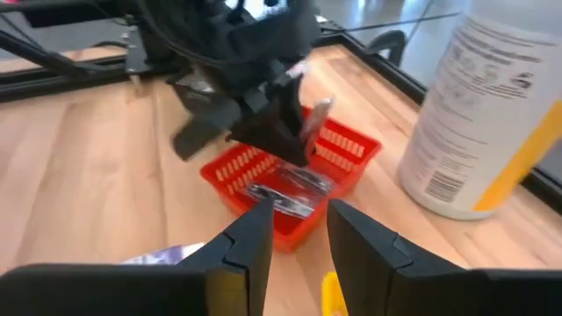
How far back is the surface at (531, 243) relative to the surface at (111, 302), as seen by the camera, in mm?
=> 237 millimetres
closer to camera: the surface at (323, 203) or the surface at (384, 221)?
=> the surface at (323, 203)
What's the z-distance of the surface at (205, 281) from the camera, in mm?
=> 35 millimetres
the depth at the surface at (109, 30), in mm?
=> 700 millimetres
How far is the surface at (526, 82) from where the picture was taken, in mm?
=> 187 millimetres
